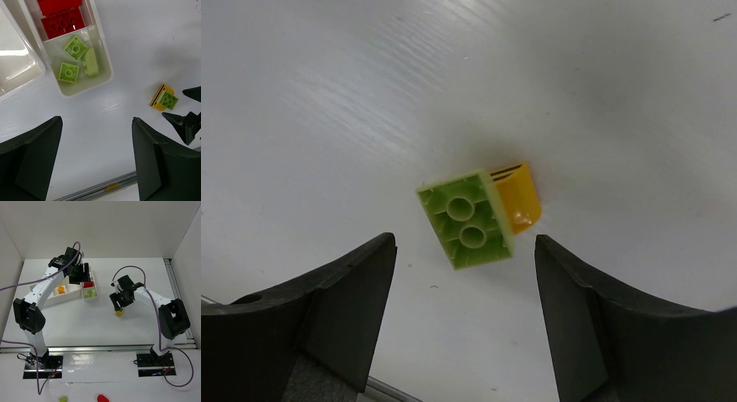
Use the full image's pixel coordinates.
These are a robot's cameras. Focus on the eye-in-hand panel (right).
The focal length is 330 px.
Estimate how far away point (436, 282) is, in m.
0.226
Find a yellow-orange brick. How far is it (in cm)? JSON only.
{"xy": [518, 197], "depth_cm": 16.6}
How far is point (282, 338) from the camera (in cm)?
6.3
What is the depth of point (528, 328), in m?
0.237
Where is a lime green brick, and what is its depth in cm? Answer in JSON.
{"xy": [469, 219], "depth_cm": 15.4}
